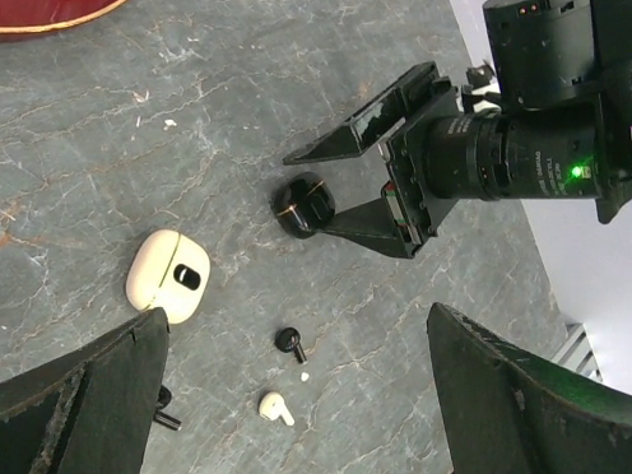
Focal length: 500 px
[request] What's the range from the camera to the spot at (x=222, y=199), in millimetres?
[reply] 354 millimetres
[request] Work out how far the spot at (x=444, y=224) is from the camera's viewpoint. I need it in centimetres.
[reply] 54.4 centimetres
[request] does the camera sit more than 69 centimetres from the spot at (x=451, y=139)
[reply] no
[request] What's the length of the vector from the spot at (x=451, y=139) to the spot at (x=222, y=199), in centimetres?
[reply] 15.9 centimetres
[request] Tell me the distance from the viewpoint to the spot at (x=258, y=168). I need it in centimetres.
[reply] 38.4 centimetres
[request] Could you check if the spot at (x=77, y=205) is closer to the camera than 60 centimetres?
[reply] yes
